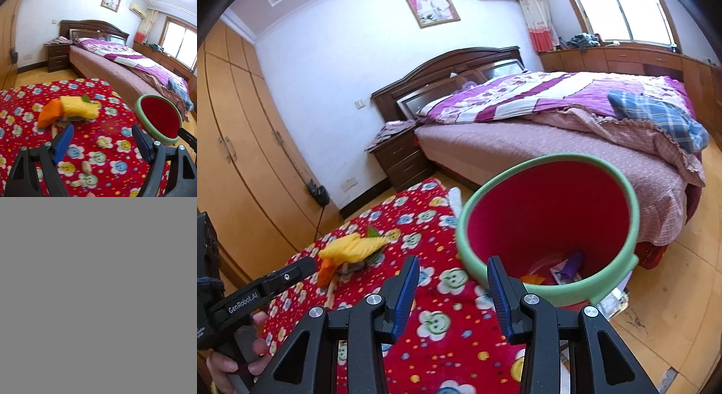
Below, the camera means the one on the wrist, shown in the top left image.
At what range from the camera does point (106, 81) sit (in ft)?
3.132

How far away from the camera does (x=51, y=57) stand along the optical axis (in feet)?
4.469

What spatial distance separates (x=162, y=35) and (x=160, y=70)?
7.686 feet

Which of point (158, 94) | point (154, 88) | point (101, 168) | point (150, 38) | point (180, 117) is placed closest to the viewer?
point (101, 168)

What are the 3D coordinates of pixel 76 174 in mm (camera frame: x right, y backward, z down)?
(-47, -139, 152)

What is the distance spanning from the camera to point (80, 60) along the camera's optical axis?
49.50 inches

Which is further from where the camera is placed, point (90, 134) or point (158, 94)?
point (158, 94)

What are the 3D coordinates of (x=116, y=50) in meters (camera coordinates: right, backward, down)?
(0.313, -1.544, -0.880)

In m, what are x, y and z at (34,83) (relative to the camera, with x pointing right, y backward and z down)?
(-1.033, -1.219, -0.248)

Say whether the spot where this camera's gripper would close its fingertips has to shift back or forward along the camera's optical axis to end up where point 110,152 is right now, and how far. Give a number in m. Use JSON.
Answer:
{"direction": "forward", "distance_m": 0.061}

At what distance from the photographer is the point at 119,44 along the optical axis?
2.080 meters

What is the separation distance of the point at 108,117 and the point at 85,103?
0.085 m

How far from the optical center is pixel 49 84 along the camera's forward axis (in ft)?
1.124

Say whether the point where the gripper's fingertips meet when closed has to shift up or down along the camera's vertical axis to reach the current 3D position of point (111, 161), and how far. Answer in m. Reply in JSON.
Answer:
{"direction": "down", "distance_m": 0.103}

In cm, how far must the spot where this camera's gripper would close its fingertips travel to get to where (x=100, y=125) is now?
12.3

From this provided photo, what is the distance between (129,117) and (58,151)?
256 mm

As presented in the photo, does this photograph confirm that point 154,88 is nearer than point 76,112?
No

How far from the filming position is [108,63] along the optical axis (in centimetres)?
99.9

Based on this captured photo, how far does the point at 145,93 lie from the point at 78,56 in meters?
1.089

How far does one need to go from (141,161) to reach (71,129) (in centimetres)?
19.2

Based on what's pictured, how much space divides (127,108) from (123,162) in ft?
0.603

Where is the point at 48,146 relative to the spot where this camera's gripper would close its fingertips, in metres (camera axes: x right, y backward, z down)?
(-0.052, 0.063, 0.005)

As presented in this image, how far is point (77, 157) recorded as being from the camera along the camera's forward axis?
16.9 centimetres

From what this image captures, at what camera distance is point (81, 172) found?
145 millimetres

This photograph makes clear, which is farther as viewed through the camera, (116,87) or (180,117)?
(116,87)

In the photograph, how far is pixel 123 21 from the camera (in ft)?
6.473

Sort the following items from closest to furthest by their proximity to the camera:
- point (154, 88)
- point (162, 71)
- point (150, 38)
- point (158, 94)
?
point (158, 94) → point (154, 88) → point (162, 71) → point (150, 38)
